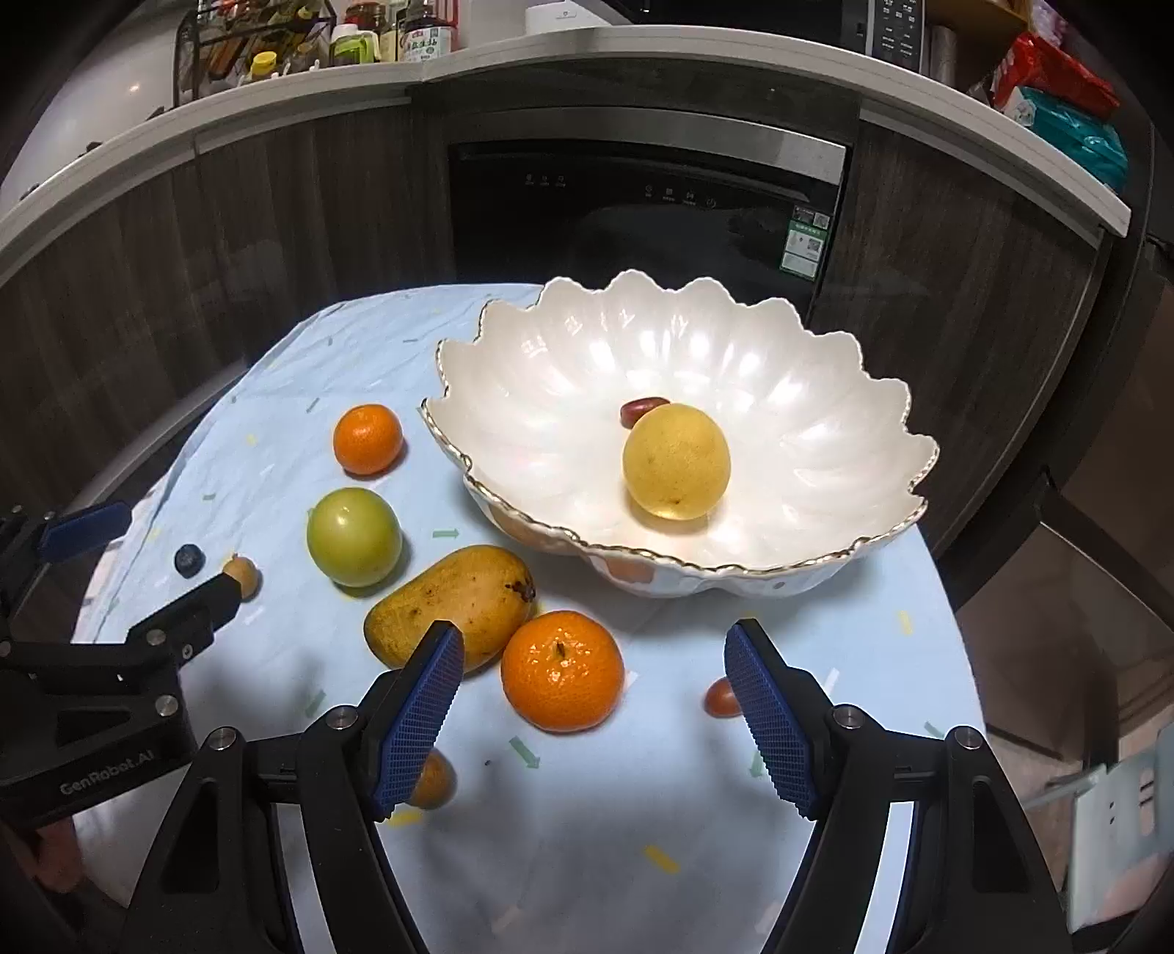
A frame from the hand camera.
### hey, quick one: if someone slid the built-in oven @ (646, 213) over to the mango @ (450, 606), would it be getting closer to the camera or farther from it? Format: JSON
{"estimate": "closer"}

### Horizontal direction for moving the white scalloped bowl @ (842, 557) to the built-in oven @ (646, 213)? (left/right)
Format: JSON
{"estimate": "left"}

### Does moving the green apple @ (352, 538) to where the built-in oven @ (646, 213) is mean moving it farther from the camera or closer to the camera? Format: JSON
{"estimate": "farther"}

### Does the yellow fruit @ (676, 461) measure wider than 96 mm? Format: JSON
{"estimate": false}

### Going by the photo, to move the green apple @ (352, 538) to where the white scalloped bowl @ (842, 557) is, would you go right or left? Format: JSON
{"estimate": "right"}

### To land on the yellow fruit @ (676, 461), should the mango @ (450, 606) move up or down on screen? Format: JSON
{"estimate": "up"}

